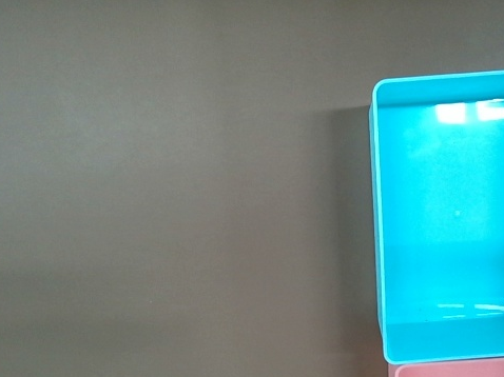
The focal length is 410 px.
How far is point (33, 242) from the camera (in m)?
0.555
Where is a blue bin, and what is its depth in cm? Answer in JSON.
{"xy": [486, 157], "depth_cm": 53.4}
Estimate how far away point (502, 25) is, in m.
0.503
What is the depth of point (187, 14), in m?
0.503
